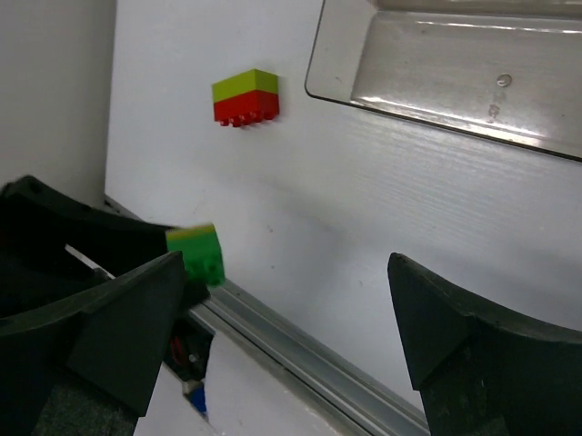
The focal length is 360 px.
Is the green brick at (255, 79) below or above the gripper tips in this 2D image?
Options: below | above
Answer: above
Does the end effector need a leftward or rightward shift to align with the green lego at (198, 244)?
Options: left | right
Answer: left
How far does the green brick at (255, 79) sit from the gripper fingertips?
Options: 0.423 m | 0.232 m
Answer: 0.232 m
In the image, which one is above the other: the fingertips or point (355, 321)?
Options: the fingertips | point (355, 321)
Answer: the fingertips
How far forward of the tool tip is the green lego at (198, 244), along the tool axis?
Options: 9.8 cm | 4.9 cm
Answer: 4.9 cm
